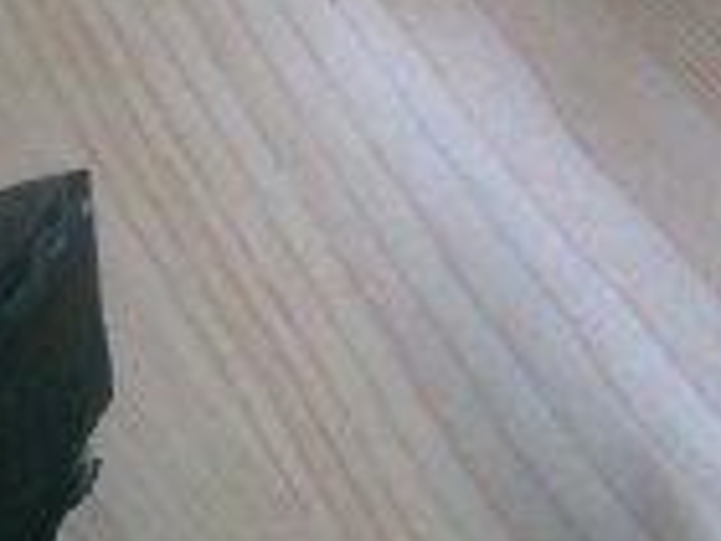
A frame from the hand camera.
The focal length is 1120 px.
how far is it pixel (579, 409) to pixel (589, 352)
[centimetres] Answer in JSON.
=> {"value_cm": 0.9}
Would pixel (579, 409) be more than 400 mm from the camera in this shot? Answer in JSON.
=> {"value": false}
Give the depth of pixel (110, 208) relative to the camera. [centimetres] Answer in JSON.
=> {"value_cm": 18.1}
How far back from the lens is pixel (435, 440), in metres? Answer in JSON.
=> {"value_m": 0.163}
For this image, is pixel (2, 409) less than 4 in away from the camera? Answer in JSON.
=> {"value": true}
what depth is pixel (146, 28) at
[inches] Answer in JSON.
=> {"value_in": 7.5}
